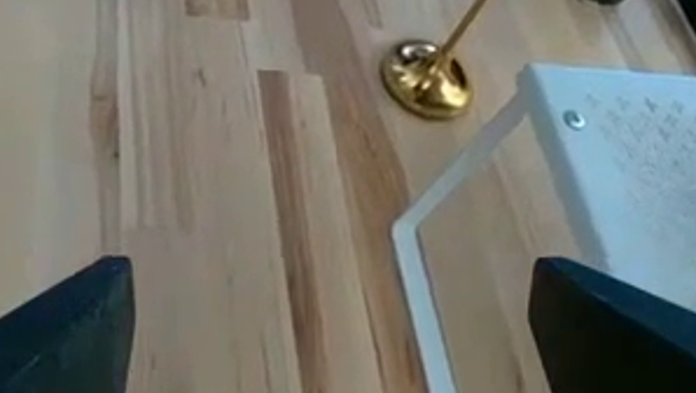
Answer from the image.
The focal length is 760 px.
So how far away from us is pixel <253, 328> in this picture?
A: 0.825 m B: 0.394 m C: 0.188 m D: 0.090 m
B
So how far away from us is pixel <391, 43> in this picture?
A: 0.270 m B: 1.066 m C: 0.536 m
C
So how far away from us is pixel <500, 26> in this picture?
A: 0.590 m B: 0.421 m
A
